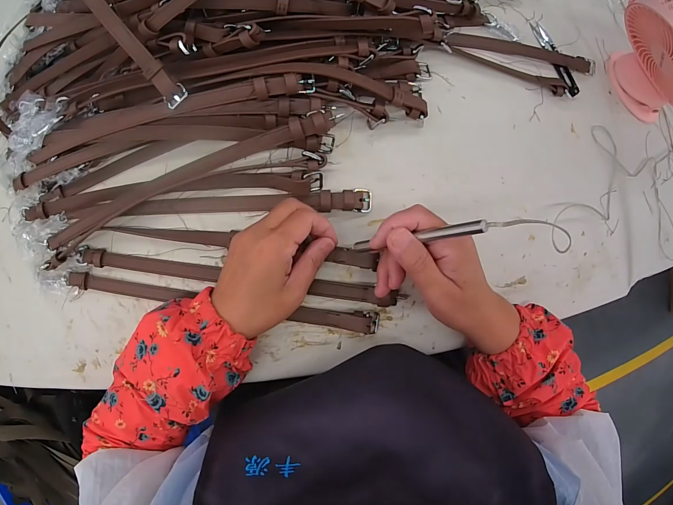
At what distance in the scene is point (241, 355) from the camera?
278 millimetres

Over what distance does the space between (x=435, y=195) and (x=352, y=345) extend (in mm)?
167

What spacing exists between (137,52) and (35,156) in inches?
7.30

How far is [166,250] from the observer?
0.33m

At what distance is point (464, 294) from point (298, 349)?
0.17 m

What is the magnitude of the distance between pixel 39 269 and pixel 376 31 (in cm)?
44.3

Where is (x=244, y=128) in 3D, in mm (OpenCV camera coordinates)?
(-82, -114, 305)

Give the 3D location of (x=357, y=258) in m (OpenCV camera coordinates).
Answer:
(0.019, 0.005, 0.324)

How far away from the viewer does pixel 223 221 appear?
0.33 metres

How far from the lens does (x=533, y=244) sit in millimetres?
342

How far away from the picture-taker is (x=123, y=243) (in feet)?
1.05

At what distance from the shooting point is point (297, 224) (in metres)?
0.28

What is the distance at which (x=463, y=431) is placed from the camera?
0.23 metres

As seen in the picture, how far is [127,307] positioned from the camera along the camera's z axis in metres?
0.33

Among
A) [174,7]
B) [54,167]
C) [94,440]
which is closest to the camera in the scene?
[174,7]

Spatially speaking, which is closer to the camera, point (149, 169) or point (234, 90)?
point (234, 90)

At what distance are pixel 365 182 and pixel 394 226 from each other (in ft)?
0.29

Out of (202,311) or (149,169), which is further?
(149,169)

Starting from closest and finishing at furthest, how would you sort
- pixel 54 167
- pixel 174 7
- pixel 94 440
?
pixel 174 7
pixel 94 440
pixel 54 167

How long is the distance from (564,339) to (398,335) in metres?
0.17

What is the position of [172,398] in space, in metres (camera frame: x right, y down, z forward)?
(-0.131, 0.121, 0.252)

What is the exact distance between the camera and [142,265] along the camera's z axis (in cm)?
32.7

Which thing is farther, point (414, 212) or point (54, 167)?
point (54, 167)
